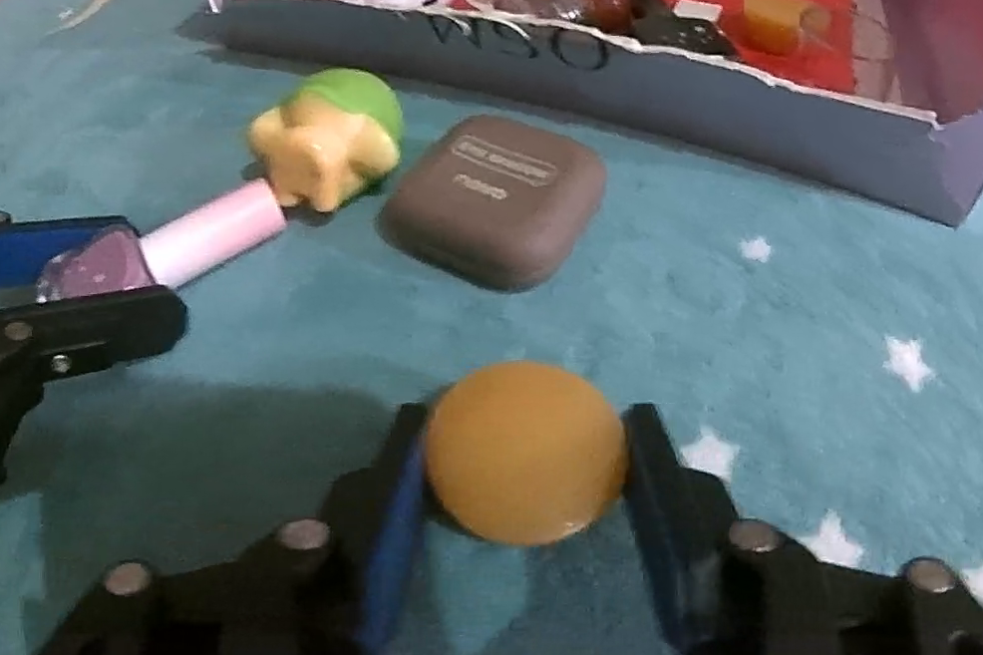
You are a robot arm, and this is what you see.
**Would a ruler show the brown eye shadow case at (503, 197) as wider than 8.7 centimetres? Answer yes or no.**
No.

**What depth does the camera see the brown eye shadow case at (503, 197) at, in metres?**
Depth: 0.151 metres.

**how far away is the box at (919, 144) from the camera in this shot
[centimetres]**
14.5 centimetres, roughly.

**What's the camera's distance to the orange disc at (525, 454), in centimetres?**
About 10.7 centimetres.

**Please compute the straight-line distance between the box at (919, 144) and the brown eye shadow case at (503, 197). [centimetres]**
They're about 11.9 centimetres apart.

